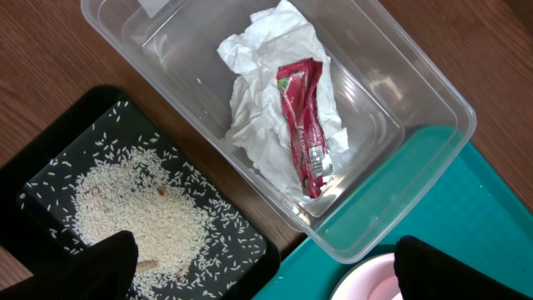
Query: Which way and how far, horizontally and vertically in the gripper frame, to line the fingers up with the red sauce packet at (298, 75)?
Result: right: 3.1 centimetres, up: 2.1 centimetres
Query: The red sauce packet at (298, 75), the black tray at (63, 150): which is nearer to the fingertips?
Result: the red sauce packet
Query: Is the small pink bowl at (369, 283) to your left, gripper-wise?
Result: no
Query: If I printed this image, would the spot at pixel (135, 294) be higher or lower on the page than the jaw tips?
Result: lower
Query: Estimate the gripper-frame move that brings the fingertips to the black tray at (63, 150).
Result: left: 22.7 centimetres, down: 5.8 centimetres, forward: 19.6 centimetres
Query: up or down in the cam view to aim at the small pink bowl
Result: down
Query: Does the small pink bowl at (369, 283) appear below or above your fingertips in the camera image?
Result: below
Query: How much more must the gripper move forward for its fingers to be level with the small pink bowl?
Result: 15.6 centimetres
